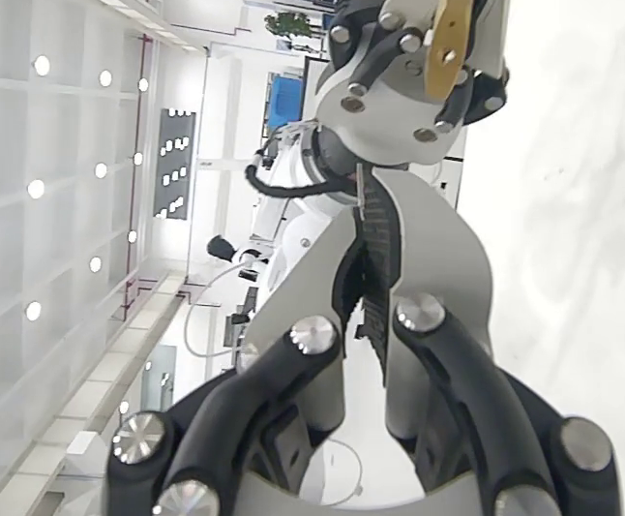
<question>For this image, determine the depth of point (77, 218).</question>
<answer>Approximately 6.28 metres.</answer>
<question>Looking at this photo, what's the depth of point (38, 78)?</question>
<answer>Approximately 5.19 metres.</answer>
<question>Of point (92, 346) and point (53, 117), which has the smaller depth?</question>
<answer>Point (53, 117).</answer>
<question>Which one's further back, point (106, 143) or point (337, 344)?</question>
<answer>Point (106, 143).</answer>
